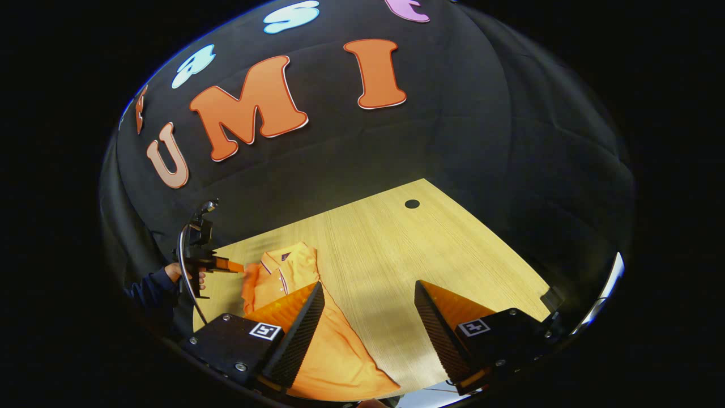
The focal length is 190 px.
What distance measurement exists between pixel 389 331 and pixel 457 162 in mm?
710

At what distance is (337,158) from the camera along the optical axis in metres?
0.566

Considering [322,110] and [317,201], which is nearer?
[322,110]

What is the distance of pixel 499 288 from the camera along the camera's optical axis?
281 millimetres

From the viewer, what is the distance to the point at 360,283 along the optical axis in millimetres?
410

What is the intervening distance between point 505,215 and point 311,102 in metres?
0.896

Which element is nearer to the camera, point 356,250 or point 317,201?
point 356,250

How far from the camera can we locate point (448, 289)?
33.2 centimetres

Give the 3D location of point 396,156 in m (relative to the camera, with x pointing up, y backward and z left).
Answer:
(0.209, -0.615, -0.118)

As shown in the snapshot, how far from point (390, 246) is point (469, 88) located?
0.666 metres

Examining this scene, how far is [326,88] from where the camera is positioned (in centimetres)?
39.0

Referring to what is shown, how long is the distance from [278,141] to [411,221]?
0.495 metres

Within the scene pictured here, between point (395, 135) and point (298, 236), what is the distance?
520mm

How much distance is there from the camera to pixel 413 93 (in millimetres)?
450

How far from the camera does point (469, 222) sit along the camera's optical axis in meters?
0.477

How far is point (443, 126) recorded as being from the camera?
0.561 m

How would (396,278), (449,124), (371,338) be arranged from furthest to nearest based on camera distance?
(449,124) → (396,278) → (371,338)

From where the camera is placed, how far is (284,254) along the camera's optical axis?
0.543m

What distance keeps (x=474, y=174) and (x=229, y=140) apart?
0.896 meters

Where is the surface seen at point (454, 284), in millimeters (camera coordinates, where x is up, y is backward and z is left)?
(-192, -337, -202)

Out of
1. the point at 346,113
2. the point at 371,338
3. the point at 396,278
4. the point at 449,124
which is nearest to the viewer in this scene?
the point at 371,338

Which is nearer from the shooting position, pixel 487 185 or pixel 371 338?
pixel 371 338

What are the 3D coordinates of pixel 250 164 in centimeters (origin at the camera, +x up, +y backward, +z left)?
(16.1, -48.4, 36.0)
